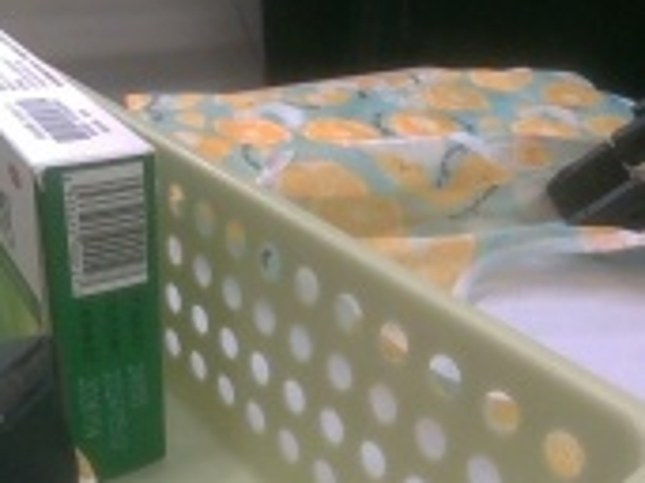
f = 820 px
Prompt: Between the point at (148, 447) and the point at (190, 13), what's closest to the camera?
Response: the point at (148, 447)

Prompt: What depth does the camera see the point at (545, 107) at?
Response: 59.6cm

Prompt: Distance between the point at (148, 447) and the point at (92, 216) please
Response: 7.2cm

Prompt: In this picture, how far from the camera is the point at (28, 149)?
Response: 19.0cm

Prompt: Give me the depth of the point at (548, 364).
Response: 14.3cm

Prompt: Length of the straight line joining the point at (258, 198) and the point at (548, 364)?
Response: 9.0cm

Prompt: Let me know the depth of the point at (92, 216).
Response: 19.0cm

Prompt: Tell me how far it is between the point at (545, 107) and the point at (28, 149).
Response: 47.3cm

